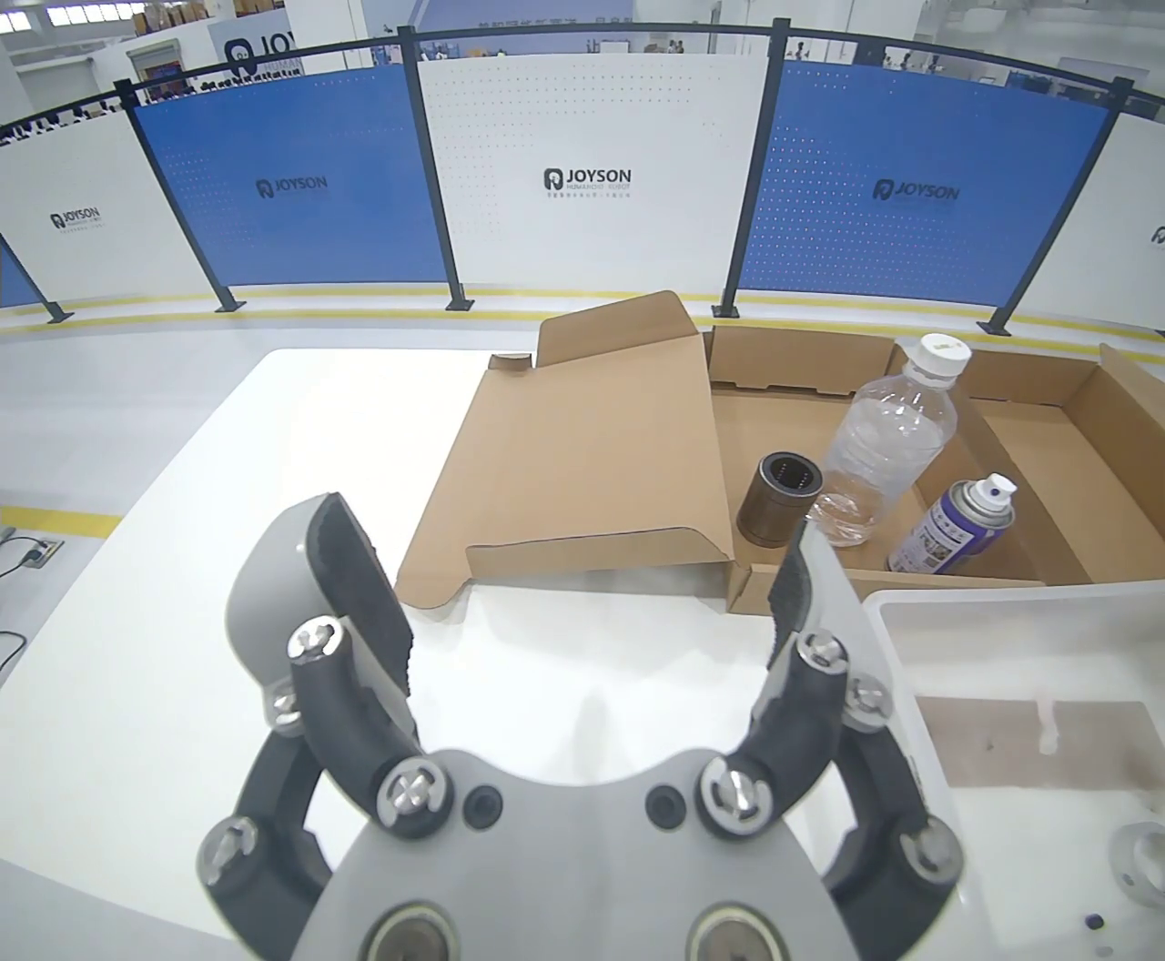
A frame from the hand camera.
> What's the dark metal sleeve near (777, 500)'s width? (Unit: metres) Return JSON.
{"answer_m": 0.047}
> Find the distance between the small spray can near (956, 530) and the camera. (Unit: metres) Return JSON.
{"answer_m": 0.291}
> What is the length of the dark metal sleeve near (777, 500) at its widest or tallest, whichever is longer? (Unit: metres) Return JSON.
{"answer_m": 0.082}
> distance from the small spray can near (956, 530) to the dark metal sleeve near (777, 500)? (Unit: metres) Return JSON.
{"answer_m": 0.119}
